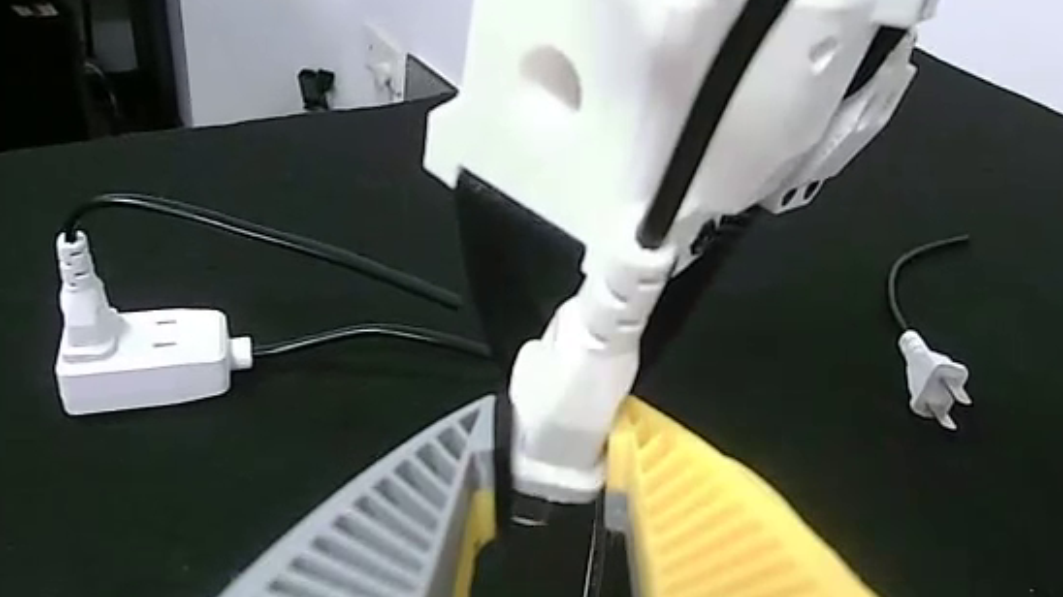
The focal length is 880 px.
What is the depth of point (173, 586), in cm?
24.0
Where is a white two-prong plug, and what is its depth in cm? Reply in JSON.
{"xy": [565, 388], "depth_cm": 12.0}
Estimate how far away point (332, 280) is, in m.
0.36
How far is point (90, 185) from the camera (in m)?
0.39
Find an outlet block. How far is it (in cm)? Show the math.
Position in the image: (138, 357)
Edge pixels: (147, 310), (158, 405)
Size in pixels = sqrt((158 - 147)^2 + (405 - 310)^2) = 96 px
Real size: about 3.2 cm
Depth = focal length * real size / size in pixels = 880 * 3.2 / 96 = 29.3 cm
